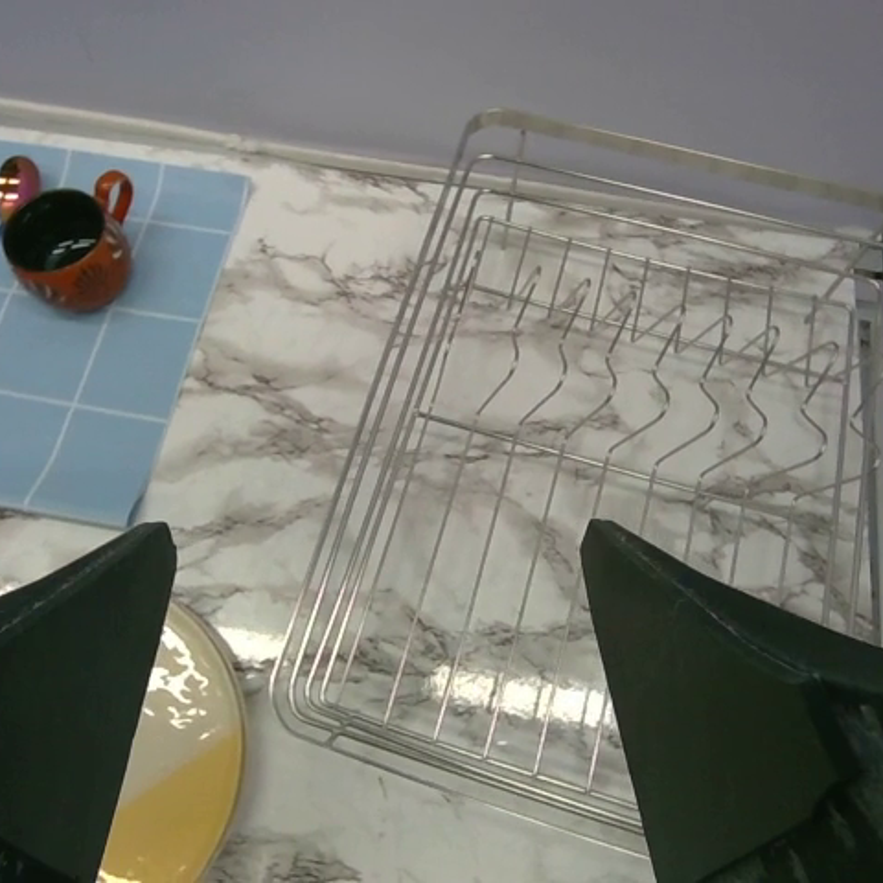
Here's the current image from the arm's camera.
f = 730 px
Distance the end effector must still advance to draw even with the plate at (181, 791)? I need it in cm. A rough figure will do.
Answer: 3
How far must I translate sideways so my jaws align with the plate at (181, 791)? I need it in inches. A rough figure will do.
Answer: left by 5
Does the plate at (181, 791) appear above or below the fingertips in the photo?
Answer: below
